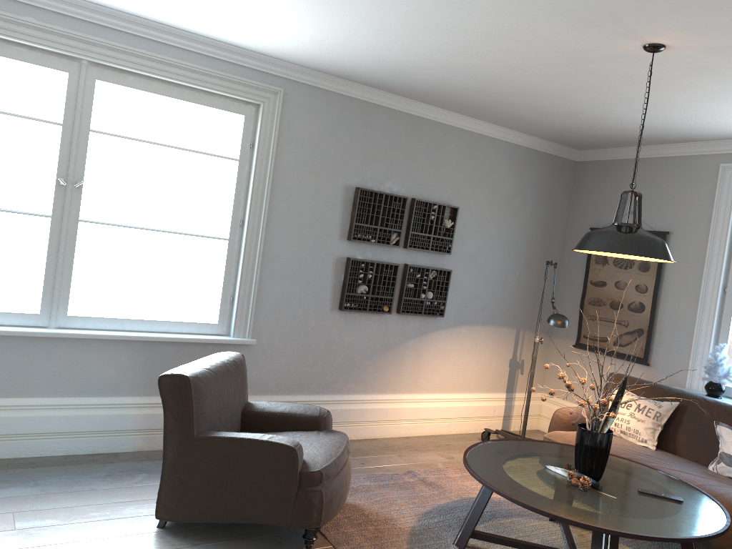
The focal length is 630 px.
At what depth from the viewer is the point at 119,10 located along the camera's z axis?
380 cm

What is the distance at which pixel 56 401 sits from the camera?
154 inches

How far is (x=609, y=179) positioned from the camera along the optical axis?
5855 millimetres

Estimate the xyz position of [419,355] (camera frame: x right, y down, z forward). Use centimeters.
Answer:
(45, 73, 539)

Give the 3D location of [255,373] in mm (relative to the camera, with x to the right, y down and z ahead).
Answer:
(-803, 750, 4609)

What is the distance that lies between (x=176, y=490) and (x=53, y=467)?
109 centimetres

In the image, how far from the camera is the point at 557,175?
6.06 metres

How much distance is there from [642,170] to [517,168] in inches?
42.0

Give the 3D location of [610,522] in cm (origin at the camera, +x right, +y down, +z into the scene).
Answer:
(106, 110, 275)

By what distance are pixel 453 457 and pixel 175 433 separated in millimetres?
2556

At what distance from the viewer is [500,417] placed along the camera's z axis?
5927mm

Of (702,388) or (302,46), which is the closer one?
(302,46)

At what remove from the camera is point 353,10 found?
3.28 metres

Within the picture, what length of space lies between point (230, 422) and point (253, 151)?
1.94 m

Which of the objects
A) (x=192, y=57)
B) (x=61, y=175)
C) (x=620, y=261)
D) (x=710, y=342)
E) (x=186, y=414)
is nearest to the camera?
(x=186, y=414)

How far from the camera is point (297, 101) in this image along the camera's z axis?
15.0 feet

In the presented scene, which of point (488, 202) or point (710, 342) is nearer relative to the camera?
point (710, 342)

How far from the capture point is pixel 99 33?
3840mm

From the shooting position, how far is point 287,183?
4590 millimetres

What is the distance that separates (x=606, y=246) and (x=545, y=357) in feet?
10.9

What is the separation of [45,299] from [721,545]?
4117mm

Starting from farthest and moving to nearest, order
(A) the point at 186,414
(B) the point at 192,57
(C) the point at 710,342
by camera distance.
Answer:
(C) the point at 710,342 > (B) the point at 192,57 > (A) the point at 186,414

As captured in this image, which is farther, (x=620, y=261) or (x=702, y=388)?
(x=620, y=261)
